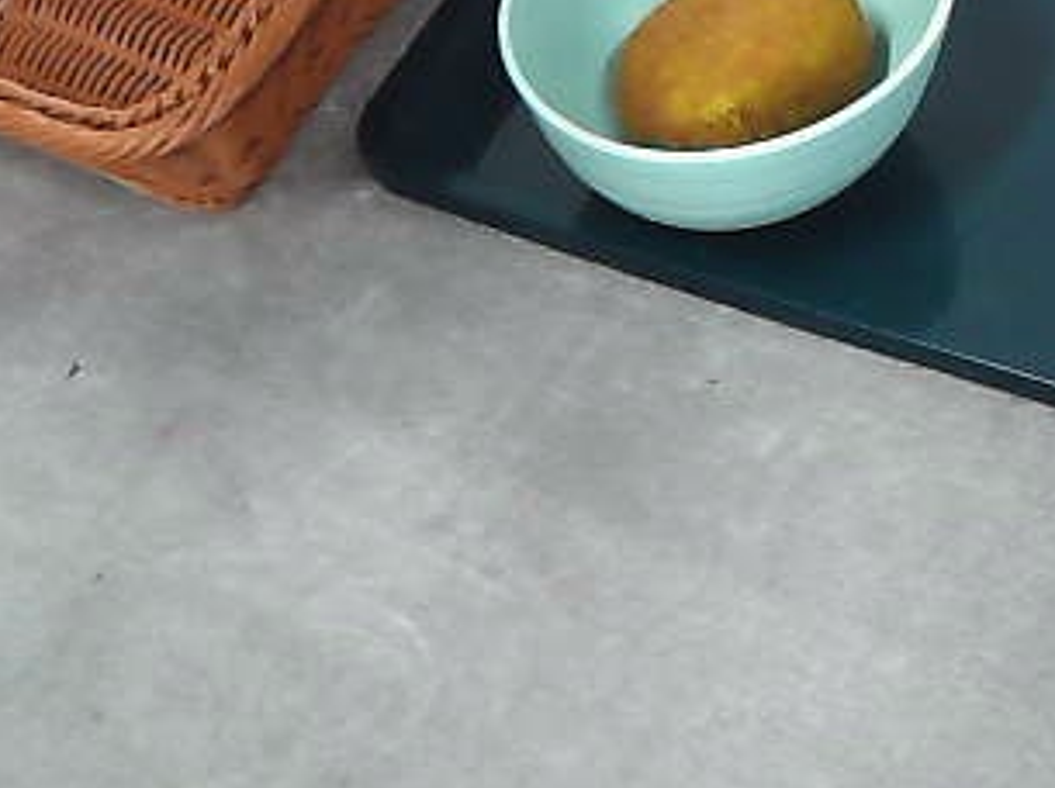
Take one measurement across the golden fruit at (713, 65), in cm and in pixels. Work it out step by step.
Physical size ~ 6.9 cm
Opposite edges: (616, 109), (859, 1)
Apparent size = sqrt((859 - 616)**2 + (109 - 1)**2) = 266 px
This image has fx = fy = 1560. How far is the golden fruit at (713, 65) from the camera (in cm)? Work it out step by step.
Depth = focal length * physical size / apparent size = 1560 * 6.9 / 266 = 40.5 cm
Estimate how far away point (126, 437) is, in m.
0.464
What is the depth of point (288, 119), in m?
0.491
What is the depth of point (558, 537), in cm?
41.5
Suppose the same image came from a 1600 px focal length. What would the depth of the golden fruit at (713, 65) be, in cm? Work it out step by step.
Depth = focal length * physical size / apparent size = 1600 * 6.9 / 266 = 41.5 cm
